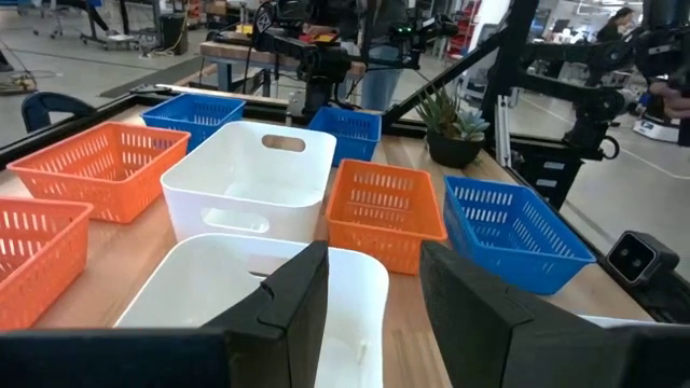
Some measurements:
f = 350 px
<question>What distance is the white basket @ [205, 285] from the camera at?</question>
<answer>It's roughly 23.9 centimetres from the lens.</answer>
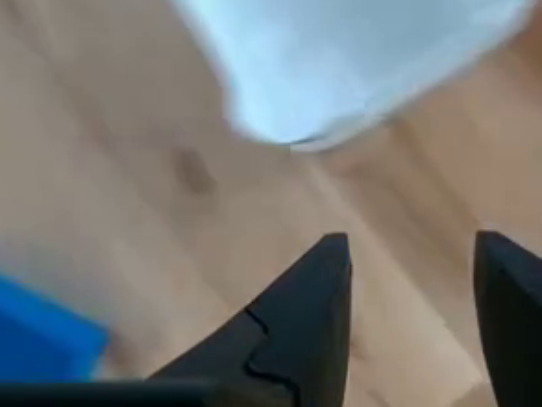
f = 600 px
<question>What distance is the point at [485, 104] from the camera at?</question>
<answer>It's roughly 33.2 centimetres from the lens.</answer>
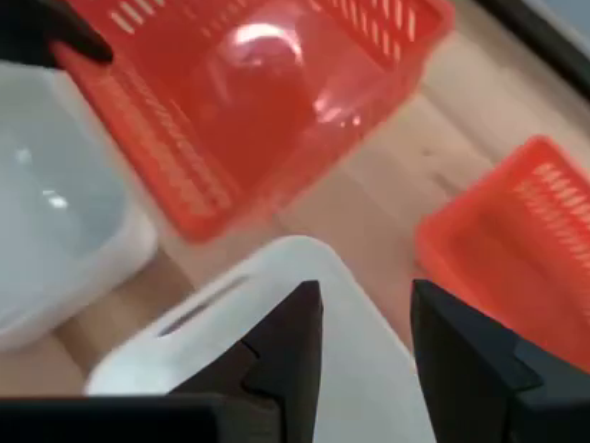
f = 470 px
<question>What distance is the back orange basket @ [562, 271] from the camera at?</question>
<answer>It's roughly 31.3 centimetres from the lens.</answer>
